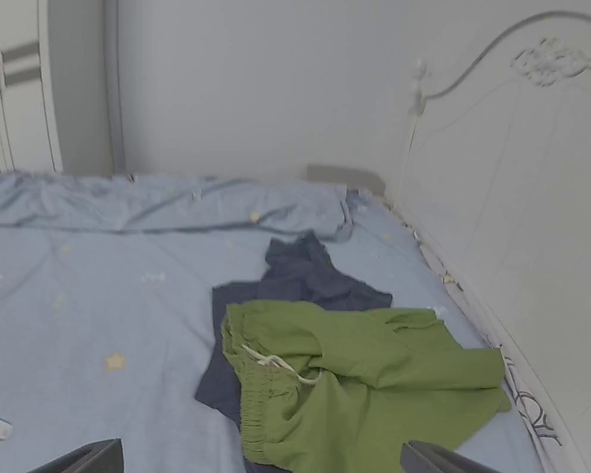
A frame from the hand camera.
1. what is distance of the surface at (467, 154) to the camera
around 751 mm
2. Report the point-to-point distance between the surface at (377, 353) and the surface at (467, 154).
around 612 mm
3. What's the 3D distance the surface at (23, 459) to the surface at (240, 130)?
around 1692 mm
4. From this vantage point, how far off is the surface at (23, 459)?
around 209 mm
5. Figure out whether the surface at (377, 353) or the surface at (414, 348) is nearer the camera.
the surface at (377, 353)
